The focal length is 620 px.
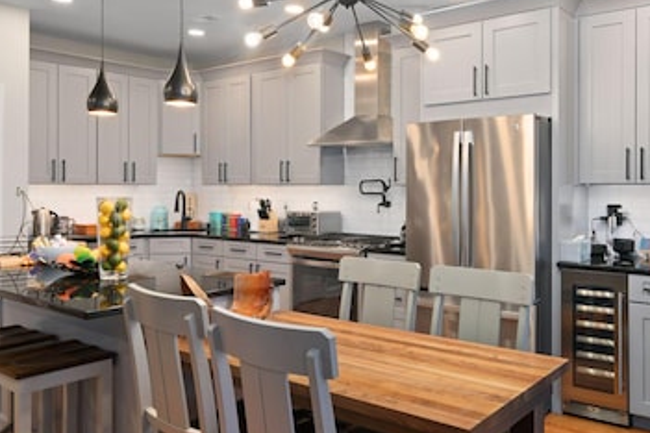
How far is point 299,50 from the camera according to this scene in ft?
8.75

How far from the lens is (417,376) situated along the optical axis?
187 centimetres

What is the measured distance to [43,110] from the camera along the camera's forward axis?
5.66 metres

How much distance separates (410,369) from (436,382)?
141mm

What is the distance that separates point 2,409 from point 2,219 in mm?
1791

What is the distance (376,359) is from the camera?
205 cm

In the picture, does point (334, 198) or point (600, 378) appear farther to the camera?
point (334, 198)

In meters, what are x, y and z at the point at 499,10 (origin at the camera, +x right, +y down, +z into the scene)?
(1.16, -1.37, 4.00)

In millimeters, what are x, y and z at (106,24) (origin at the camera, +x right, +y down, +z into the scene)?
(-1796, -1599, 5445)

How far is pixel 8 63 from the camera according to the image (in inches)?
195

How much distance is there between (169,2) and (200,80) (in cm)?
190

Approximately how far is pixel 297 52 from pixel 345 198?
3.07 metres

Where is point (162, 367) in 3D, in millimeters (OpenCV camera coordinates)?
(-499, 473, 1993)

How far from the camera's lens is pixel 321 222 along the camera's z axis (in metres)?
5.55

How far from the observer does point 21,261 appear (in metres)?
3.57

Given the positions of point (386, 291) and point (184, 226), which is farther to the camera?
point (184, 226)

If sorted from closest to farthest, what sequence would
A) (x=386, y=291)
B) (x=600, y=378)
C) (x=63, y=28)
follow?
(x=386, y=291) → (x=600, y=378) → (x=63, y=28)

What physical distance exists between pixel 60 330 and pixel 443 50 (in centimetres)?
296

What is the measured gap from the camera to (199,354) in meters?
1.80

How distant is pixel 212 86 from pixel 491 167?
3671mm

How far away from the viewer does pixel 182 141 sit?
6607 millimetres

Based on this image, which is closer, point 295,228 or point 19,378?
point 19,378

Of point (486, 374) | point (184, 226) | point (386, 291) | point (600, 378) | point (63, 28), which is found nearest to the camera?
point (486, 374)
